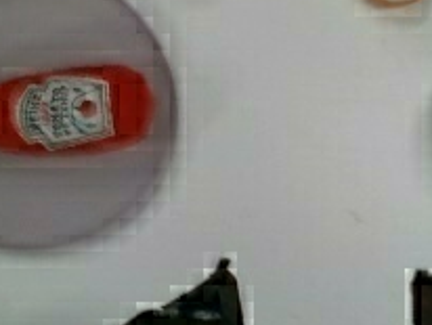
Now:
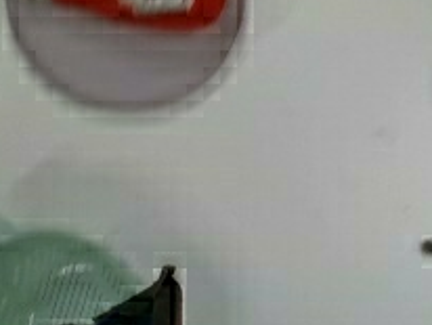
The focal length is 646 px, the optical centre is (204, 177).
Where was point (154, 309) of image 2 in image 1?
on the gripper
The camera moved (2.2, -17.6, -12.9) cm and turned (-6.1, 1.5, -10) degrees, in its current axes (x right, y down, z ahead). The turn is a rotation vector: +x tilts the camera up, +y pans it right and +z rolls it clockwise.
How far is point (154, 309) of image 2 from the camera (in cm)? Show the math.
Same point in image 1: it moves with the camera, so can't triangulate
Depth ~ 13.2 cm
